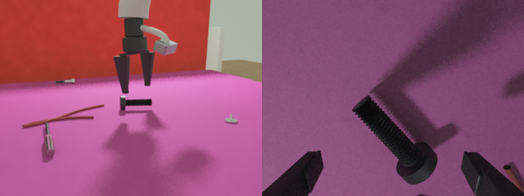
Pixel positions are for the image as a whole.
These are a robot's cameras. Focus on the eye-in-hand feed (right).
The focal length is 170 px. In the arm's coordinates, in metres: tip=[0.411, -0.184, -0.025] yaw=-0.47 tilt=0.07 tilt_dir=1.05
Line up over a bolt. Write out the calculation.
Bolt: pixel (398, 143)
Going straight down, the gripper lands at: (391, 138)
Gap right in the picture ≈ 0.006 m
Gap up in the picture ≈ -0.004 m
Picture right, in the arm's axes = (cos(yaw), sin(yaw)) = (cos(-0.47), sin(-0.47)) = (0.892, -0.453)
Picture up, in the arm's axes = (-sin(yaw), cos(yaw)) = (0.453, 0.892)
Move = gap right × picture right + gap up × picture up = 0.006 × (0.892, -0.453) + (-0.004) × (0.453, 0.892) = (0.004, -0.006) m
Target = tip + move = (0.411, -0.184) + (0.004, -0.006) = (0.415, -0.190) m
Distance to move = √(0.004² + (-0.006)²) = 0.007 m
Lined up before the move (within 0.02 m)? 0.007 < 0.02, so yes
